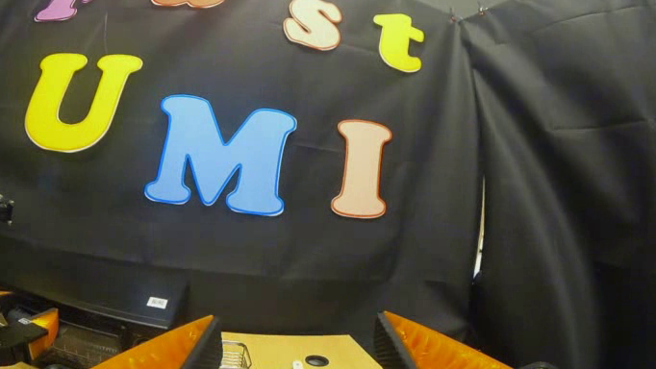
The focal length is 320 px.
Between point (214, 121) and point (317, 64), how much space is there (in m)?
0.352

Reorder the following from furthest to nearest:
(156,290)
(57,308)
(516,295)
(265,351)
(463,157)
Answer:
(463,157) > (516,295) > (265,351) > (156,290) > (57,308)

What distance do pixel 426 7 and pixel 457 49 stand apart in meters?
0.272

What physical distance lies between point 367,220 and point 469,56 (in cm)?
88.0

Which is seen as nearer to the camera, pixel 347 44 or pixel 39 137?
pixel 39 137

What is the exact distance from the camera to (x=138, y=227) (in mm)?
603

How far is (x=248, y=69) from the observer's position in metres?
0.743

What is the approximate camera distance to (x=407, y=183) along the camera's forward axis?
2.866ft

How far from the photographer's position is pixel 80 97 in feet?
1.840

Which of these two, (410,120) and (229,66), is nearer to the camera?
(229,66)

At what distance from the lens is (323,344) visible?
25.44 inches

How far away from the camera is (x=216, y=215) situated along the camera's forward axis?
67.4 centimetres

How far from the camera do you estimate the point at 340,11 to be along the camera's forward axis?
899mm

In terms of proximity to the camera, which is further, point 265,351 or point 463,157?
point 463,157

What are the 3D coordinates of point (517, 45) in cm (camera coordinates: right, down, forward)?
(72.9, -59.1, 89.1)

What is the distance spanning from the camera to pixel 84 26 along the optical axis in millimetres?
571

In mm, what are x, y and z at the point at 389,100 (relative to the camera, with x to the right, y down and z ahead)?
(189, -288, 892)

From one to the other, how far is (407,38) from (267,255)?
3.092 ft

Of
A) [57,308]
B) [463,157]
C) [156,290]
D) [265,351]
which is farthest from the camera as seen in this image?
[463,157]

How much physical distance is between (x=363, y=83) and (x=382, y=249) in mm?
542

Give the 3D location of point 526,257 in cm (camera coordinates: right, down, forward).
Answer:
(58.3, 23.0, 73.7)

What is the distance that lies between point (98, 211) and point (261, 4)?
81.7 cm

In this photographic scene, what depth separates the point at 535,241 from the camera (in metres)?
0.733
